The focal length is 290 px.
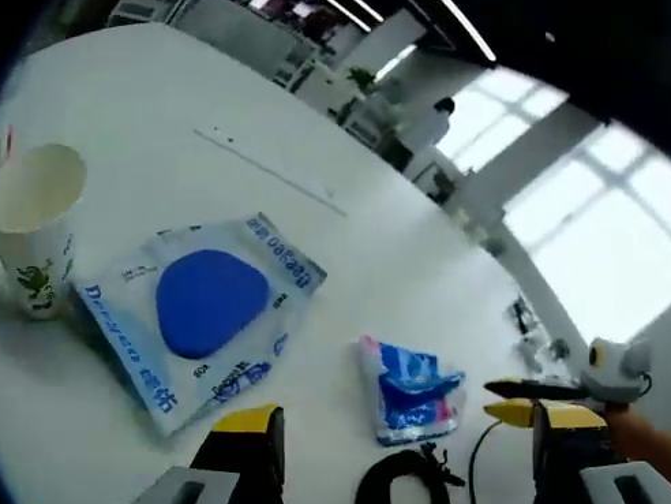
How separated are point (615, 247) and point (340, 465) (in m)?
2.514

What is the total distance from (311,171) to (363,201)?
137mm

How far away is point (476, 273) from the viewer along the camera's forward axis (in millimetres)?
884

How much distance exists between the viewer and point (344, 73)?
3.254 meters

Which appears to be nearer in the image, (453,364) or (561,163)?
(453,364)

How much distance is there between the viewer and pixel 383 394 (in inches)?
9.09

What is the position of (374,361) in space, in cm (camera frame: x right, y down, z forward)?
(3.4, 9.9, 24.9)

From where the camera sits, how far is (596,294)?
1495 mm

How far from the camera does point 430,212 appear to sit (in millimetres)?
1014

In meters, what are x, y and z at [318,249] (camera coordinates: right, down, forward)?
(-0.022, -0.004, 0.366)

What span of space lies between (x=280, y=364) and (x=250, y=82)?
74.7 cm

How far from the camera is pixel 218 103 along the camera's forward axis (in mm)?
462

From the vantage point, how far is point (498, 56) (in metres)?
3.137

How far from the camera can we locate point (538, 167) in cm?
223.5

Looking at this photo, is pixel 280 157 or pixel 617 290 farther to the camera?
pixel 617 290

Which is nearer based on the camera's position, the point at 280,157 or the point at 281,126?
the point at 280,157

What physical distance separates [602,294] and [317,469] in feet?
7.784

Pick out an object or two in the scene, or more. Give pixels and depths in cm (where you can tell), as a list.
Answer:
- white table (139,100)
- paper cup (33,226)
- blue flowered tissue pack (412,389): 24.4 cm
